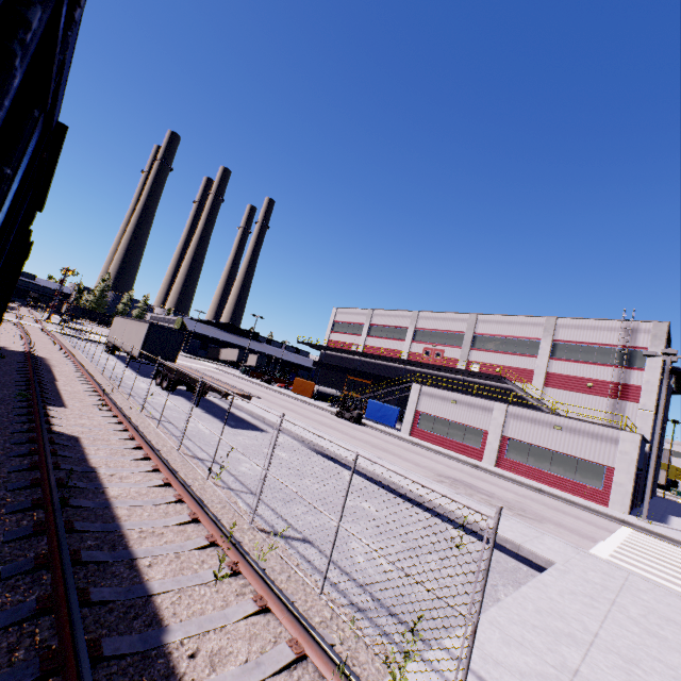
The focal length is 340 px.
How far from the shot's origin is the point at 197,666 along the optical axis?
3279mm

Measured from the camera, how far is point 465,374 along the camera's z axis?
38.3 meters

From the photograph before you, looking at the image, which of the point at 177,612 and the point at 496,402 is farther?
the point at 496,402

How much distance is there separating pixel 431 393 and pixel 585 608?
25.6 m

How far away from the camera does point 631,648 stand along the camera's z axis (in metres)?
5.66

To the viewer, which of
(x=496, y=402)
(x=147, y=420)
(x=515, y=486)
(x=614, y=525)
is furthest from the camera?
(x=496, y=402)

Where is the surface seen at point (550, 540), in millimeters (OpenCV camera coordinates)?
(6572, 6239, 10648)

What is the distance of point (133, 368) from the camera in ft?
92.2

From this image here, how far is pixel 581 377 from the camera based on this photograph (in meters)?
31.0

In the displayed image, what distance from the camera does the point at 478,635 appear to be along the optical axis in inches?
191

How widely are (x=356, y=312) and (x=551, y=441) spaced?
33.7 m

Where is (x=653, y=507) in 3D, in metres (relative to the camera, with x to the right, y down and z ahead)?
(26.90, 14.30, 29.23)

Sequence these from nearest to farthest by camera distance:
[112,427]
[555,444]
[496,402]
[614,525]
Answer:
[112,427] < [614,525] < [555,444] < [496,402]

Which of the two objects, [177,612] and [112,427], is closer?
[177,612]

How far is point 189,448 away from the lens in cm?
1019

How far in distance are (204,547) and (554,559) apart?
9.00m

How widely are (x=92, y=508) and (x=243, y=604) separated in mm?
3103

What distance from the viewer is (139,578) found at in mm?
4211

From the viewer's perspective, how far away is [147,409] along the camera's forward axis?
45.0 feet

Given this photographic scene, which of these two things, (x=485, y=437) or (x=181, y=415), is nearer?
(x=181, y=415)

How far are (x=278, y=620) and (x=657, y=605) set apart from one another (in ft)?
30.0

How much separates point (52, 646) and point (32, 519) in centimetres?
242

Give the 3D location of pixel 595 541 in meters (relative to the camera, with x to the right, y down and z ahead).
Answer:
(9.86, 7.76, 13.17)
